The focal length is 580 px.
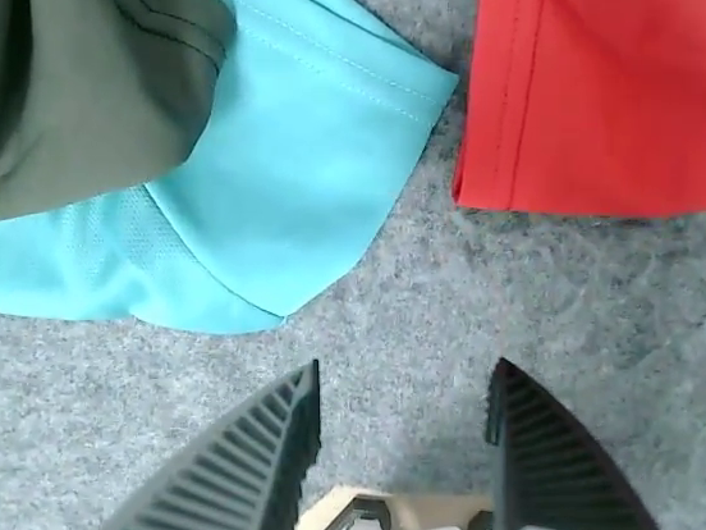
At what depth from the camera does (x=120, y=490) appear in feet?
0.77

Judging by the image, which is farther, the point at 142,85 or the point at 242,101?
the point at 242,101

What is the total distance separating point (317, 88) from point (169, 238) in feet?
0.21

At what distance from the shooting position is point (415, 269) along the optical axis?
206 millimetres

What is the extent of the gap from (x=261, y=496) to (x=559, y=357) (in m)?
0.16

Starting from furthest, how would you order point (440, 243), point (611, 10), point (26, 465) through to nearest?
1. point (26, 465)
2. point (440, 243)
3. point (611, 10)

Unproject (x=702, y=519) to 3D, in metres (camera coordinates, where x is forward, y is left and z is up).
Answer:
(0.241, -0.150, -0.109)

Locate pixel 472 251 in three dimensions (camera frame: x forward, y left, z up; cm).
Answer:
(20.4, -4.3, 0.5)

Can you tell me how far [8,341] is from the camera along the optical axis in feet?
0.71

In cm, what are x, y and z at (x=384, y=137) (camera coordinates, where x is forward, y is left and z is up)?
(18.4, -1.0, 4.0)

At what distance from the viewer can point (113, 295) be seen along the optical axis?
7.28 inches

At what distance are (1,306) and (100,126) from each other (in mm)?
86

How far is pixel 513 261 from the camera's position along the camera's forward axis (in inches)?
8.09

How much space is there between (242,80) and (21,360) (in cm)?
13.3

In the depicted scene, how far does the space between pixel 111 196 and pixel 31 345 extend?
0.255ft

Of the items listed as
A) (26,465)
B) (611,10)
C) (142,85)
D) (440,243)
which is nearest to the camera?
(142,85)

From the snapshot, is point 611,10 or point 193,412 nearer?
point 611,10

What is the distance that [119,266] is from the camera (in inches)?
7.10

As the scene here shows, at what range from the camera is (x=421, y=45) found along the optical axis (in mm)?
185

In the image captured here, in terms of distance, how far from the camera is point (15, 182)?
0.533 feet

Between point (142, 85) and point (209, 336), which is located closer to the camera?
point (142, 85)

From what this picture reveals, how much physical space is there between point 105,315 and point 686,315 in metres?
0.21

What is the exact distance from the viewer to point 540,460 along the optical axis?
0.09 meters
